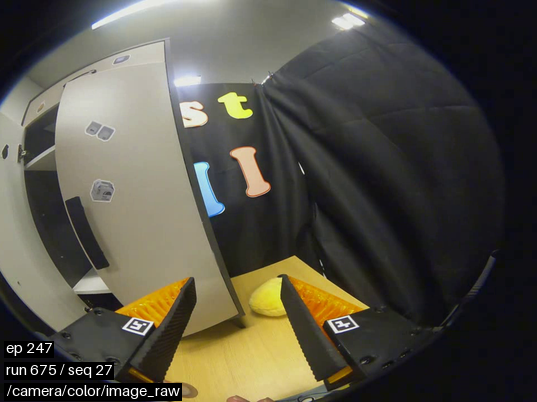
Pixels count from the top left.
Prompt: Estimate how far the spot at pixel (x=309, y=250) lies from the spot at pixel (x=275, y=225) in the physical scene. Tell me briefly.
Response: ~11.5 inches

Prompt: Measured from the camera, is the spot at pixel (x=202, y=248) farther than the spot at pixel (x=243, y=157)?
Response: No

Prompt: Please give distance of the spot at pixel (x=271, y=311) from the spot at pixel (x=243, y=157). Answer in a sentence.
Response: It's about 31.9 inches.

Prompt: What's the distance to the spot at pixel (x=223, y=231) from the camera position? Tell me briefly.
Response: Maybe 32.1 inches.

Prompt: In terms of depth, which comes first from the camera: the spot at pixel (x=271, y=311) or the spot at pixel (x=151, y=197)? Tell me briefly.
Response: Looks like the spot at pixel (x=151, y=197).

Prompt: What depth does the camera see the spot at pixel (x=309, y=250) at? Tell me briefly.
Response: Estimated at 40.5 inches.

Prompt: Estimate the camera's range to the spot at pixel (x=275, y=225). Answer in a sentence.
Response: I'd estimate 38.6 inches.

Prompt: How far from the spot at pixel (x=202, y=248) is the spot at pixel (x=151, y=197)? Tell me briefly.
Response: roughly 6.0 inches

